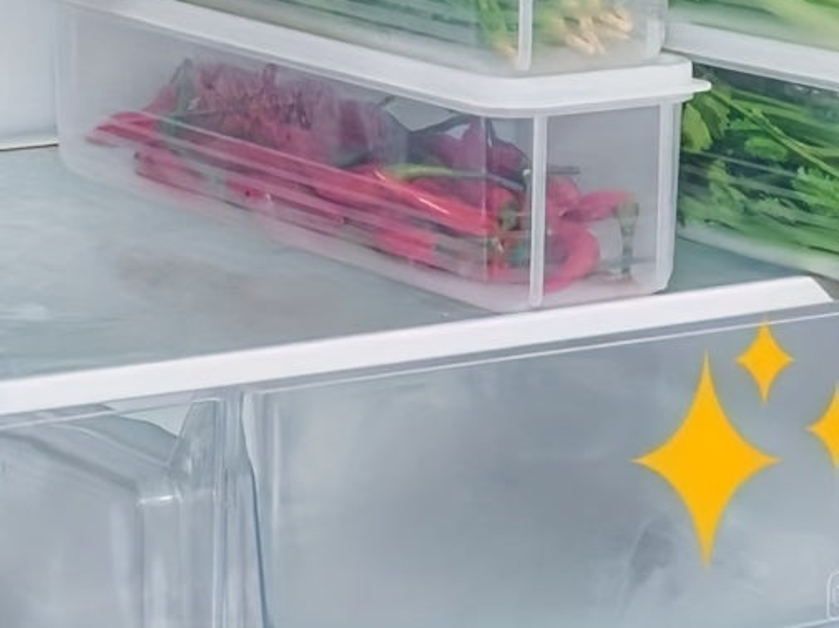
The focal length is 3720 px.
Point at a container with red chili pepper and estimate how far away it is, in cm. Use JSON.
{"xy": [381, 150], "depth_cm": 117.3}
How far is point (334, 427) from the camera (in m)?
1.221
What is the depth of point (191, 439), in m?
1.178
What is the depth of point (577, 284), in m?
1.153
